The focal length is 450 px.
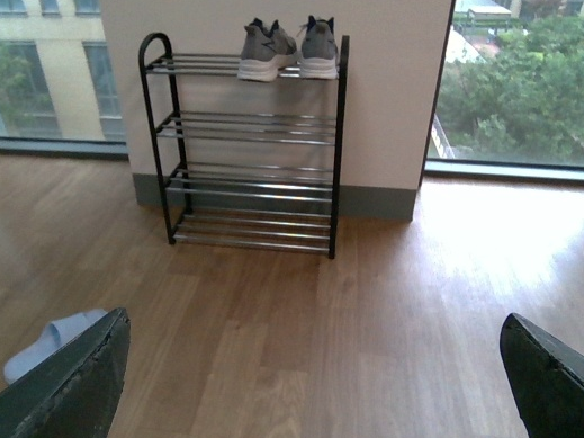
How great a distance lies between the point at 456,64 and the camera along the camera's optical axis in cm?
156.2

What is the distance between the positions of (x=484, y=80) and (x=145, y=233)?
1.26 meters

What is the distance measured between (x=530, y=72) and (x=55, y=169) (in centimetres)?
176.2

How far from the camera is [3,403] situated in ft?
0.22

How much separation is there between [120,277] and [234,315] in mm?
346

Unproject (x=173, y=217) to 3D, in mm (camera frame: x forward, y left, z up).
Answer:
(1408, 374, 3)

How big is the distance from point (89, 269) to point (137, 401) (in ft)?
1.55

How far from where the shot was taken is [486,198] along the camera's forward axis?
1.54 meters

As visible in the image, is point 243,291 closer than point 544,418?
No

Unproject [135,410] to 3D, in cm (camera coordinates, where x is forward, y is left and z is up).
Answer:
(85.4, 30.4, -37.2)

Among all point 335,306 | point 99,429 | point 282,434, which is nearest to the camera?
point 99,429

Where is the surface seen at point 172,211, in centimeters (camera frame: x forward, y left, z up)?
(143.1, 38.4, 2.5)

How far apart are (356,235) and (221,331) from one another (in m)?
0.52

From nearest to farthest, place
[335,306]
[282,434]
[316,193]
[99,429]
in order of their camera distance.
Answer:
1. [99,429]
2. [282,434]
3. [335,306]
4. [316,193]

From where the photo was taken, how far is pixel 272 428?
2.714 ft

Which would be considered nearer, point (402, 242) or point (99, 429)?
point (99, 429)

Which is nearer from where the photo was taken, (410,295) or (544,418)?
(544,418)

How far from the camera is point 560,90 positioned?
156.2 centimetres

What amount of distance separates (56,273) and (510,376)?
1295 millimetres

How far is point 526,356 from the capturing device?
0.09 metres

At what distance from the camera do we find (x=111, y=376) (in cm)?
8.8

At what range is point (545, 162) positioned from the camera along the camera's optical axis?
5.587 ft

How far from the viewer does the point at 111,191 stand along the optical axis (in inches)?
61.15
